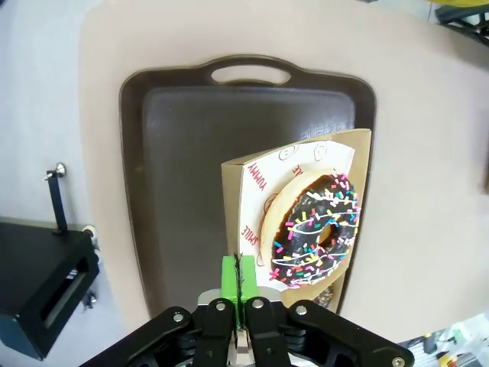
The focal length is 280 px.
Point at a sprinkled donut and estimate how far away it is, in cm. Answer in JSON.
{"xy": [318, 200], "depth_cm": 16.7}
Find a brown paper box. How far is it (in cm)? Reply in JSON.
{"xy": [357, 138], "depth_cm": 18.8}
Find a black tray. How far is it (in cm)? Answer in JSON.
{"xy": [187, 122], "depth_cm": 30.5}
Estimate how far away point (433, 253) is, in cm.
38.2
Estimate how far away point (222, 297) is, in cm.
11.1
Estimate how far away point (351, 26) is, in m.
0.275
